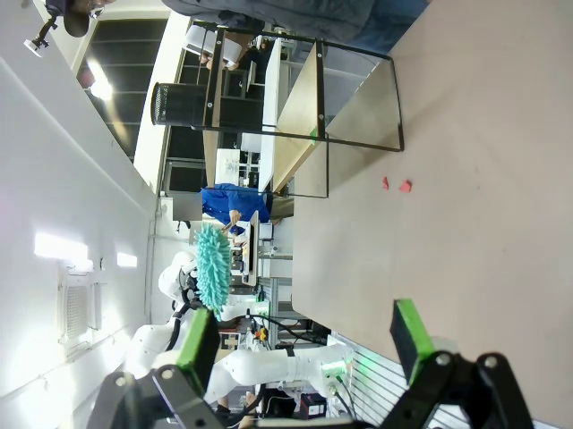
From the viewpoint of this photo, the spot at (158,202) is 484.3 cm away.
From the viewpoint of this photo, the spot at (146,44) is 486.3 cm away.
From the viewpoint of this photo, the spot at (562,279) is 22.0 cm away.
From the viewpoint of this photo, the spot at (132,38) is 481.3 cm away.
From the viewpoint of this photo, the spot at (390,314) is 54.9 cm away.
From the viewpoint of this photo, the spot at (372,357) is 85.4 cm away.
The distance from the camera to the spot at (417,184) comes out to 48.9 cm.
